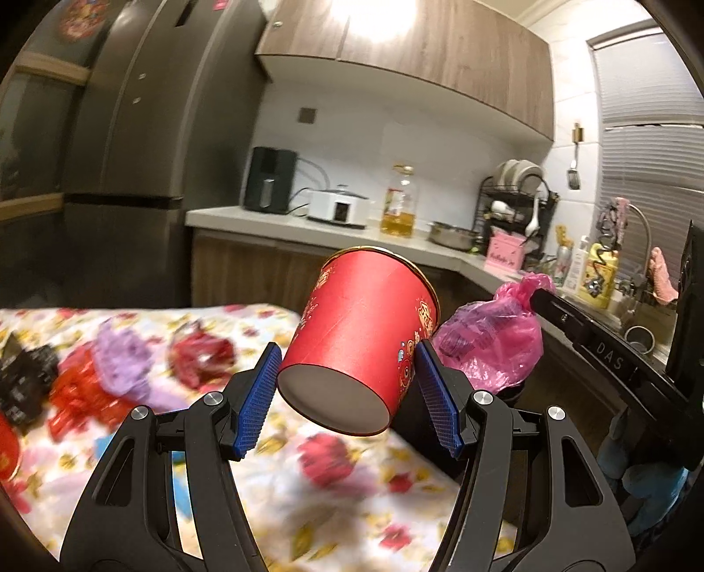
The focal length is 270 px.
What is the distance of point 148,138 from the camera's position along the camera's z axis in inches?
23.68

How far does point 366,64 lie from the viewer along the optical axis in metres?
0.87

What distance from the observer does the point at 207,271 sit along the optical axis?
34.87 inches

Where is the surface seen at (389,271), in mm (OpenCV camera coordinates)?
(20, -5, 133)

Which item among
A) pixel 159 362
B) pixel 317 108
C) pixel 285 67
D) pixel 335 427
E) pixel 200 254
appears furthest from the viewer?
pixel 317 108

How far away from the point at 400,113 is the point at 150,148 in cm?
124.4

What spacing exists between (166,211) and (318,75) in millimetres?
975

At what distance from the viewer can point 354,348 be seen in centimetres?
9.7

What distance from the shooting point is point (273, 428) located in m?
0.27

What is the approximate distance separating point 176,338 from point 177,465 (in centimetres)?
16.7

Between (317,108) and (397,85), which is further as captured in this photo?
(317,108)

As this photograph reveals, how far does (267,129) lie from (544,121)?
1.52 metres

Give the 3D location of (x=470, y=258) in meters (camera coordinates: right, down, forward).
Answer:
(0.493, -0.086, 1.006)

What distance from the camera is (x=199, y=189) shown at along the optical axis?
2.805ft

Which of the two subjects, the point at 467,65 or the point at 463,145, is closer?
the point at 467,65

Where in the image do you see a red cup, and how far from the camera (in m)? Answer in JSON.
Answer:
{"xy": [361, 334], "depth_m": 0.102}

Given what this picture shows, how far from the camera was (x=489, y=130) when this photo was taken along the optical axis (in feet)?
4.11

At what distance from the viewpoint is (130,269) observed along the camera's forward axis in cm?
72.2
